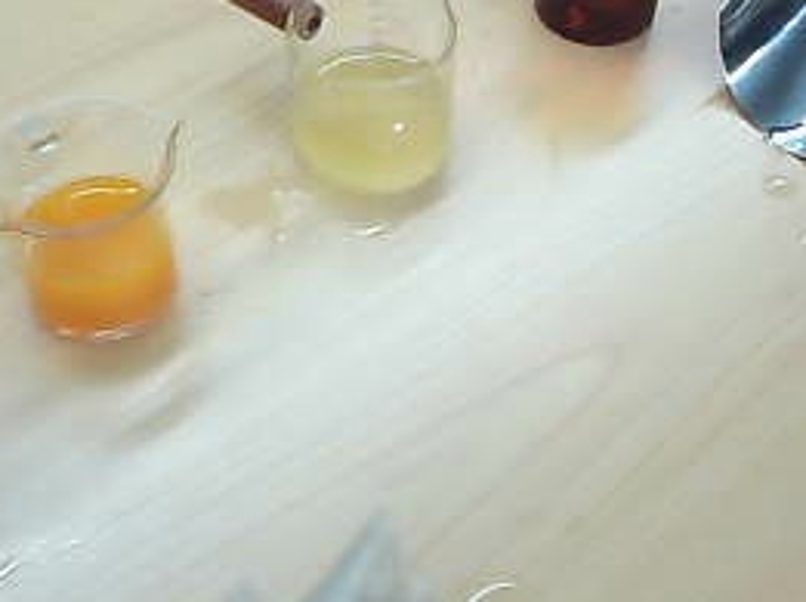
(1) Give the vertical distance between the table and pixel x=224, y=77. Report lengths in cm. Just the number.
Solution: 0.0
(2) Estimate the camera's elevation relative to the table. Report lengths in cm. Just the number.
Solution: 38.3
